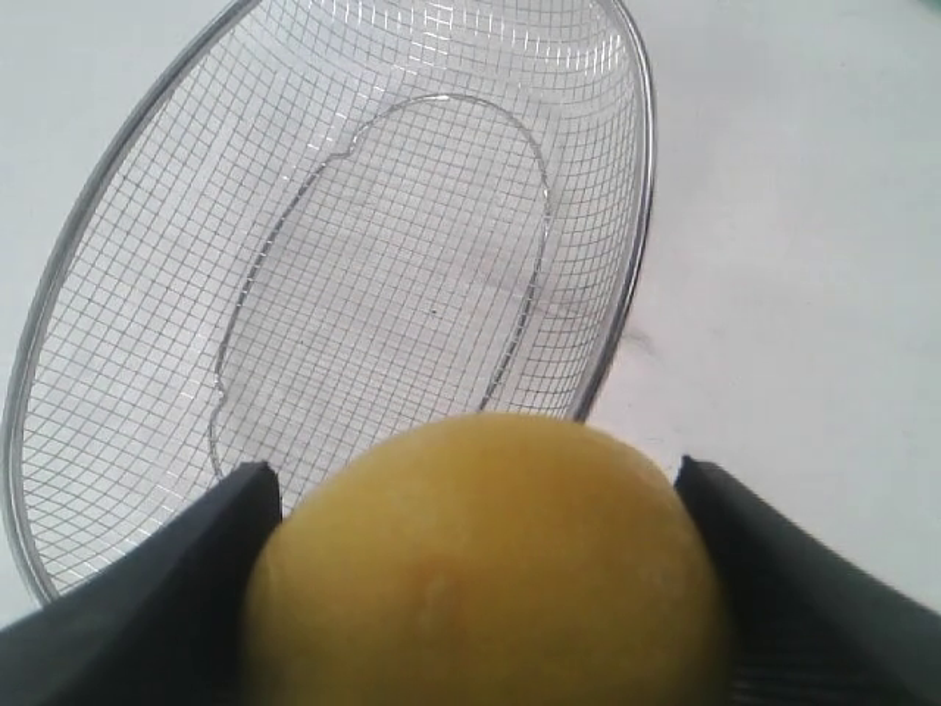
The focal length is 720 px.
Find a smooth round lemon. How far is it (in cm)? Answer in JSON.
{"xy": [494, 559], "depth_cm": 8.0}
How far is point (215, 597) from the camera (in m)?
0.091
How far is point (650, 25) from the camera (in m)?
0.343
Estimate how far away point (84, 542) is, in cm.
25.9
